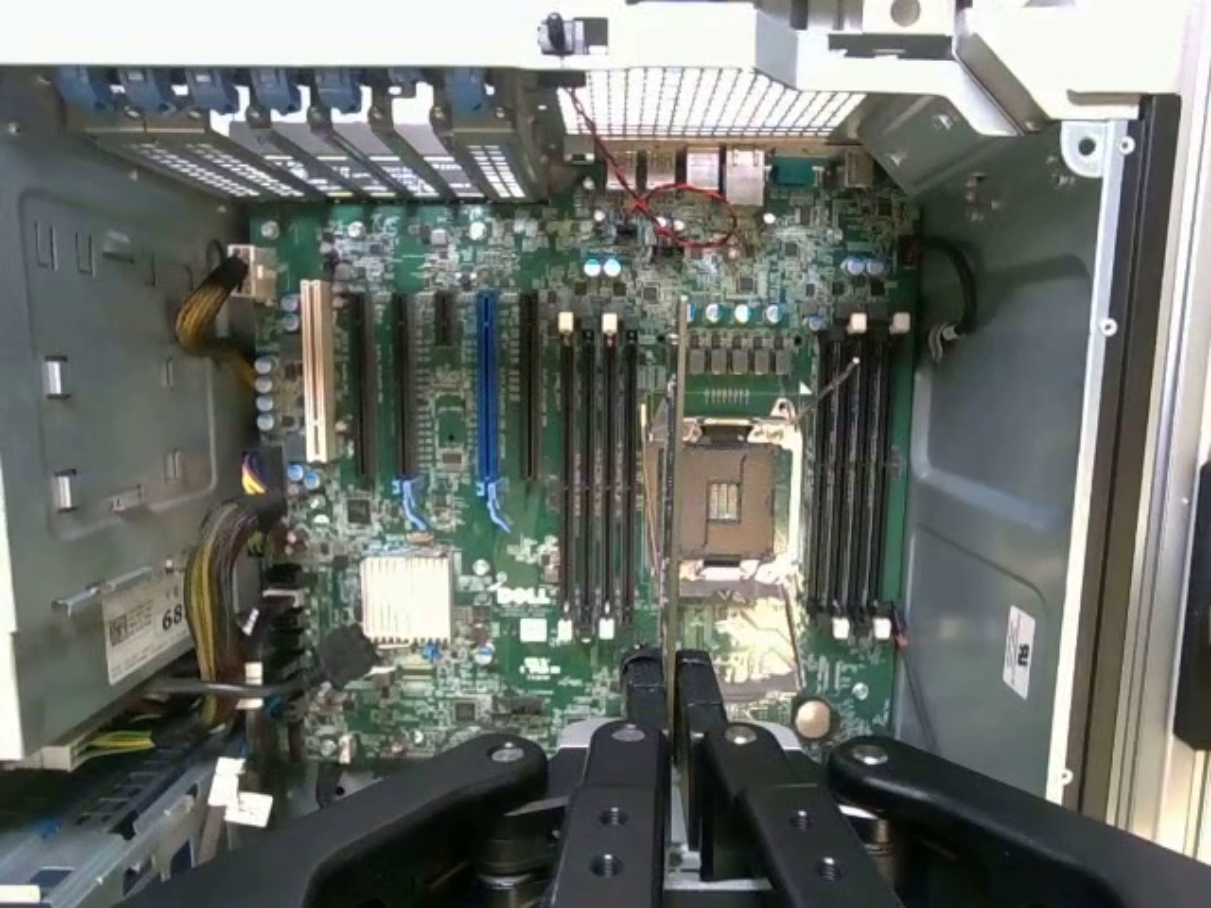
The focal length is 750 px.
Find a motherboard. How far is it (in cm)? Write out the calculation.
Position in the image: (570, 436)
Endpoints: (283, 471), (905, 449)
Span in the image = sqrt((905 - 283)**2 + (471 - 449)**2) = 622 px
Physical span ~ 30.6 cm
Depth = focal length * physical span / span in the image = 750 * 30.6 / 622 = 36.9 cm
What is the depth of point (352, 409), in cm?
36.2
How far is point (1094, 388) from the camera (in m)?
0.21
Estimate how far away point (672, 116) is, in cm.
29.1
